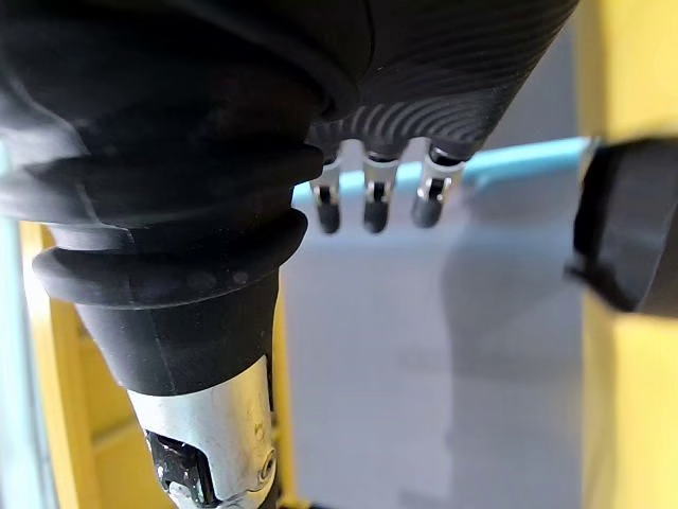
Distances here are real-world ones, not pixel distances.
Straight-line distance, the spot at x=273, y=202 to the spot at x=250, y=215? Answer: approx. 6 mm
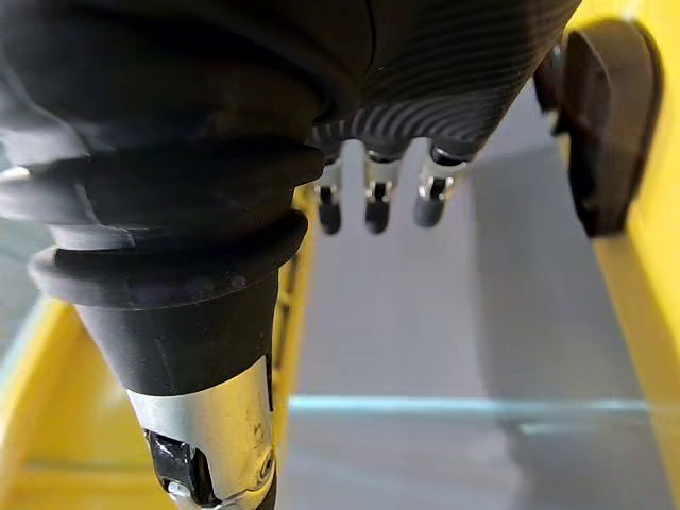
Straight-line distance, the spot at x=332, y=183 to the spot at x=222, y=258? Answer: approx. 109 mm
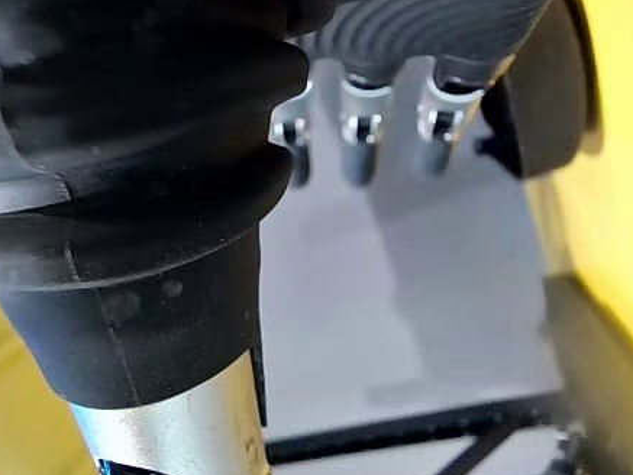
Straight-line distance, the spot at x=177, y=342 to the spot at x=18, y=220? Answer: approx. 36 mm
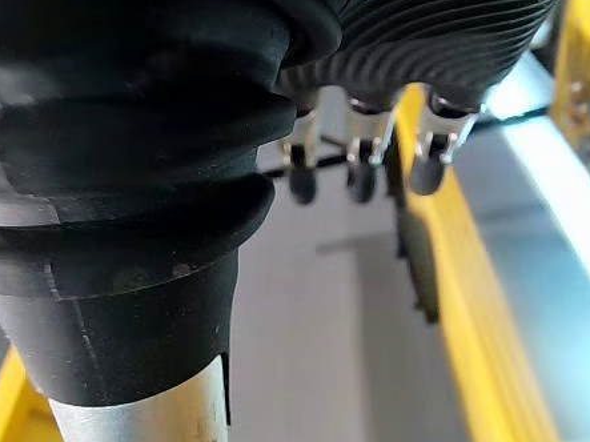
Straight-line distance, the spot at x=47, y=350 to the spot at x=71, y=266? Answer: approx. 26 mm
